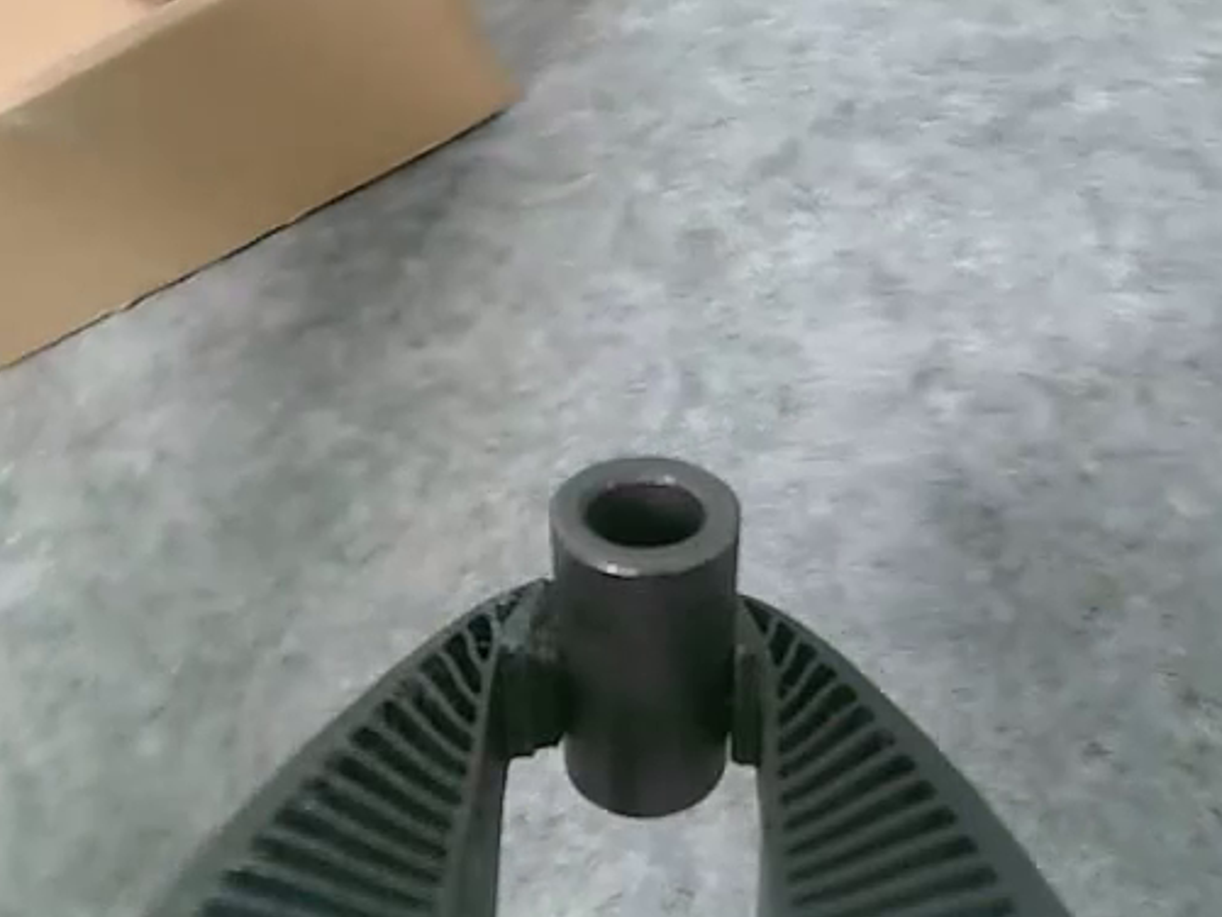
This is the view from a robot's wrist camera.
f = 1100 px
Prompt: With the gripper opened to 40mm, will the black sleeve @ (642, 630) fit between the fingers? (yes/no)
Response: Yes.

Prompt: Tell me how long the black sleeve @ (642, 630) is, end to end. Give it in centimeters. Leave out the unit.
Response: 4.2

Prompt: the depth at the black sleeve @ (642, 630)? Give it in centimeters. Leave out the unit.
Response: 11.1

